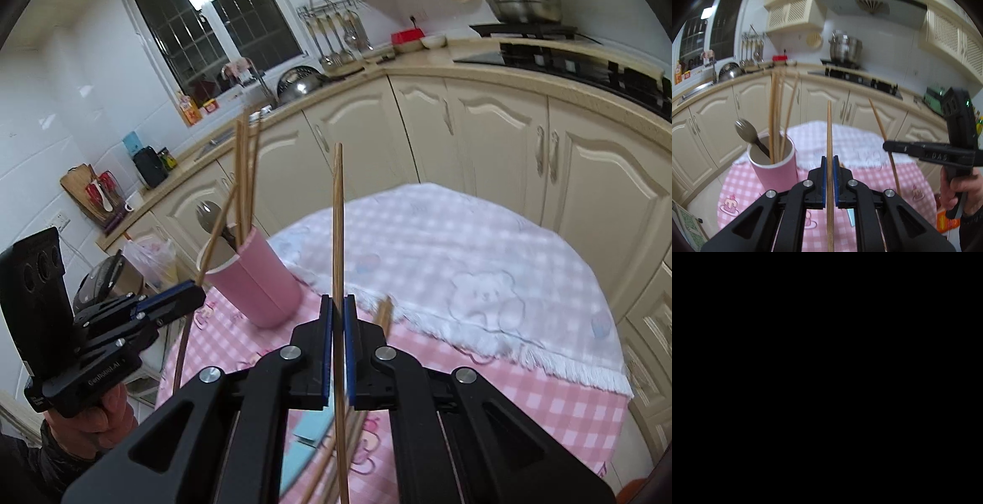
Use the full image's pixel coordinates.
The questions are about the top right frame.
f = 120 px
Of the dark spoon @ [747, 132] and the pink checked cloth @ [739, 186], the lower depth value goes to the dark spoon.
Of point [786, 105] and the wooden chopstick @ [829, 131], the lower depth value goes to the wooden chopstick @ [829, 131].
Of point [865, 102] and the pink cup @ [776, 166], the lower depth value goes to the pink cup @ [776, 166].
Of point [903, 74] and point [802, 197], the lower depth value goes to point [802, 197].
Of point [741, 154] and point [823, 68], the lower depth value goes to point [741, 154].
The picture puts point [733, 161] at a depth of 90.9 cm.
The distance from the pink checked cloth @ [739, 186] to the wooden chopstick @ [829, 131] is 24.2 cm.
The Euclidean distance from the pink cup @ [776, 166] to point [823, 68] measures 136.0 cm.
